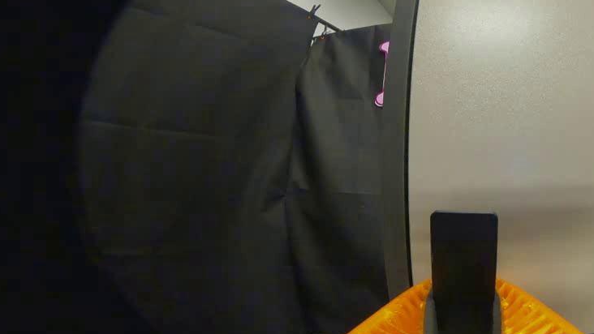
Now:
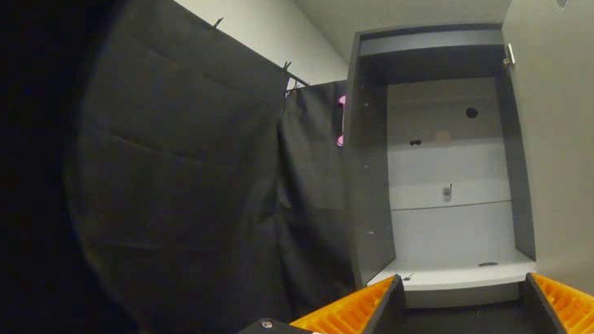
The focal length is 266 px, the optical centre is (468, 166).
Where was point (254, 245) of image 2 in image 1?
[261, 234]
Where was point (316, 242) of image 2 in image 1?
[338, 233]
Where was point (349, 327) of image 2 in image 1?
on the gripper
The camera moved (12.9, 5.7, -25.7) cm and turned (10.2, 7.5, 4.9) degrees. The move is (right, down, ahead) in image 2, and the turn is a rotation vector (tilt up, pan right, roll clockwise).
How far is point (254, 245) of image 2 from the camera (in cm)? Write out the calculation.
Same point in image 1: (261, 234)
Lens distortion: too large to triangulate
Estimated depth ≈ 73.6 cm
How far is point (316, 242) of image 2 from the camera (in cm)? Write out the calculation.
Same point in image 1: (338, 233)
Lens distortion: too large to triangulate
Estimated depth ≈ 87.5 cm
